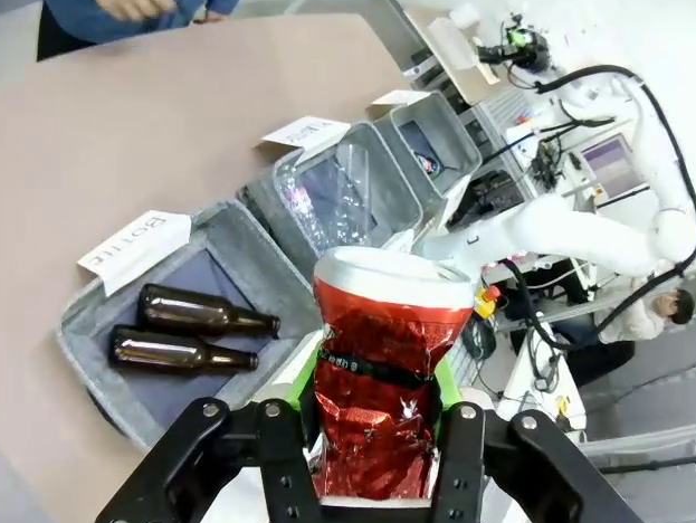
The spot at pixel x=457, y=410 sits eleven centimetres from the camera.
Of the spot at pixel x=263, y=283 and the spot at pixel x=307, y=491, the more remote from the camera is the spot at pixel x=263, y=283.
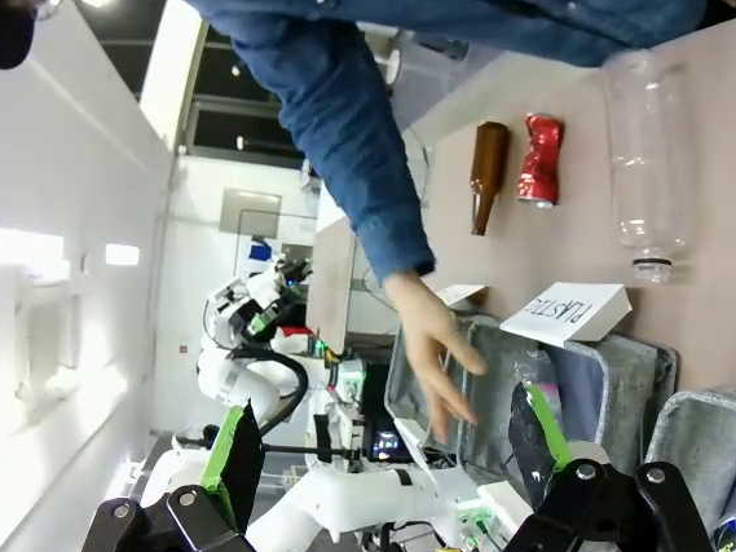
The spot at pixel x=118, y=163 sits three hundred sixty-three centimetres from the camera.
Of the spot at pixel x=108, y=256 and the spot at pixel x=184, y=382, the more remote from the camera is the spot at pixel x=184, y=382.
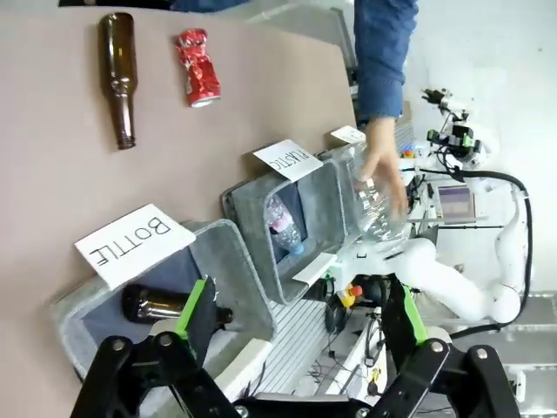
The spot at pixel x=131, y=116 sits thirty-eight centimetres from the camera.
Of the spot at pixel x=317, y=307 and the spot at pixel x=473, y=58, the more remote from the camera is the spot at pixel x=473, y=58.
